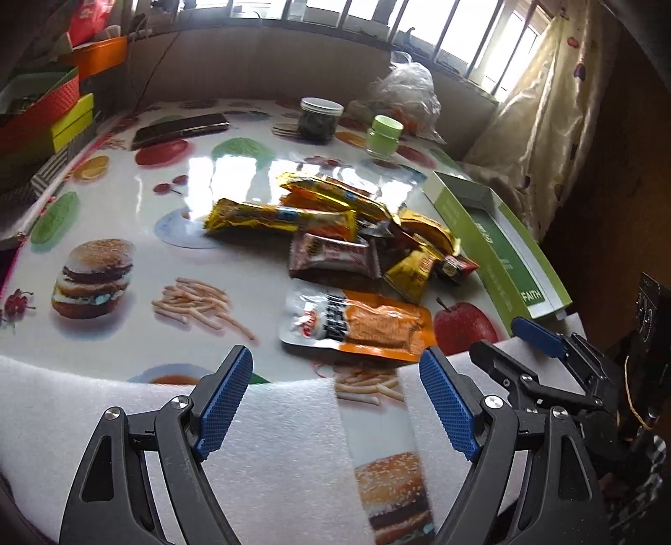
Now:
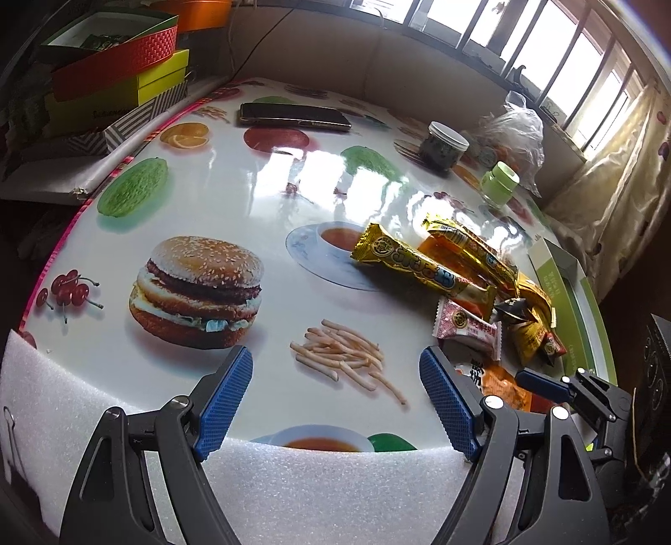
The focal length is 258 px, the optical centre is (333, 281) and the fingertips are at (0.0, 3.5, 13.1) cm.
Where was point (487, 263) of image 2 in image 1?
[345, 199]
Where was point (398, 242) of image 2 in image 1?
[241, 202]
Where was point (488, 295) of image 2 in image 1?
[346, 219]
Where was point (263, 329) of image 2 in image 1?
[133, 294]
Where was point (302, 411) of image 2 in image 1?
[159, 352]
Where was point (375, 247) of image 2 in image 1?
[220, 213]
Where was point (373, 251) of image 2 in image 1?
[219, 216]
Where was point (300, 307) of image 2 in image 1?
[160, 272]
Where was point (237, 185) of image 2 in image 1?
[128, 196]
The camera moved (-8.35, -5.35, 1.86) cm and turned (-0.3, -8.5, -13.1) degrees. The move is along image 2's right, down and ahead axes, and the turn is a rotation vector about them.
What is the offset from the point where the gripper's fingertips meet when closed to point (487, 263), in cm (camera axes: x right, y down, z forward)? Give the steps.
Match in image 1: (345, 199)
Lens distortion: too large to triangulate
Estimated depth: about 21.8 cm
Right of the camera: about 14.9 cm
Down from the camera: about -1.7 cm
From the fingertips = (right, down, depth) - fingertips = (14.9, -1.7, 21.8) - (0.0, 3.5, 13.1) = (14.9, -5.2, 8.7) cm
Is that point where the fingertips would close? no
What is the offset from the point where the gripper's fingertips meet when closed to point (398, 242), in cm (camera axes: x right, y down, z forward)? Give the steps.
Match in image 1: (241, 202)
Lens distortion: too large to triangulate
Estimated depth: about 19.4 cm
Right of the camera: about 5.1 cm
Down from the camera: about -3.0 cm
From the fingertips = (right, down, depth) - fingertips = (5.1, -3.0, 19.4) - (0.0, 3.5, 13.1) = (5.1, -6.5, 6.3) cm
Is that point where the fingertips would close? no
